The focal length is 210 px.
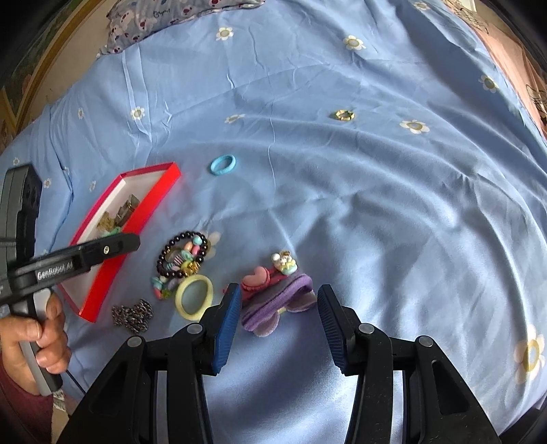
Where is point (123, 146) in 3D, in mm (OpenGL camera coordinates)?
(-470, 267, -470)

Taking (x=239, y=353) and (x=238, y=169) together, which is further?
(x=238, y=169)

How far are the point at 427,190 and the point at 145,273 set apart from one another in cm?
30.2

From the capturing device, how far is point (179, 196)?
27.7 centimetres

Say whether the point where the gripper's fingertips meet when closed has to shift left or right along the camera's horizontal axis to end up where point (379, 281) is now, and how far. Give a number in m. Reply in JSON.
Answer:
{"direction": "right", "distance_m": 0.066}

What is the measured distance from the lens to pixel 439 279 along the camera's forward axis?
108mm

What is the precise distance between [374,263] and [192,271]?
152 millimetres

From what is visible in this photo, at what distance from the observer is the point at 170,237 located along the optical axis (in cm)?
22.6

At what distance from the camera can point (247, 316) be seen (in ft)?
0.402

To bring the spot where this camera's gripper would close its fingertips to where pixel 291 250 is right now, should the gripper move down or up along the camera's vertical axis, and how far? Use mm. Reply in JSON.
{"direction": "up", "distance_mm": 23}

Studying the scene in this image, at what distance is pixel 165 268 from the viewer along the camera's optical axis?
0.629 feet

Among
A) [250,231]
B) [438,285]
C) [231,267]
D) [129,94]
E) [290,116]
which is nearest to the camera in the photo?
[438,285]

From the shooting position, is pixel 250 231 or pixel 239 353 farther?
pixel 250 231

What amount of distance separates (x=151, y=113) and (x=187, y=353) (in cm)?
61.7

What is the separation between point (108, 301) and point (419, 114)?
542 millimetres

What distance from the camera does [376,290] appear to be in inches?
4.78

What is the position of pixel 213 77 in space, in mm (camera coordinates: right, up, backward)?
(-162, 396, -401)

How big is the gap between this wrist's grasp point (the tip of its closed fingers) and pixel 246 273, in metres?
0.044

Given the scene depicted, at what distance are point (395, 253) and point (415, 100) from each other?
371mm

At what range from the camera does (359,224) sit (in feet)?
0.524

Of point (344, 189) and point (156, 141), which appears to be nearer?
point (344, 189)

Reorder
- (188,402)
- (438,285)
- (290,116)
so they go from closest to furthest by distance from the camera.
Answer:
(188,402)
(438,285)
(290,116)

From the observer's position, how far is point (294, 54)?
0.348 m

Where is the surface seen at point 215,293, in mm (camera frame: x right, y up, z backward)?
(-49, -47, -158)

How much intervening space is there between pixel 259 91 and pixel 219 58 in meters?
0.171

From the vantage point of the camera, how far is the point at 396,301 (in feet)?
0.369

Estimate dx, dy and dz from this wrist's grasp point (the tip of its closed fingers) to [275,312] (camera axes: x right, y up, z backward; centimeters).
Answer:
(-0.2, -1.1, 0.9)
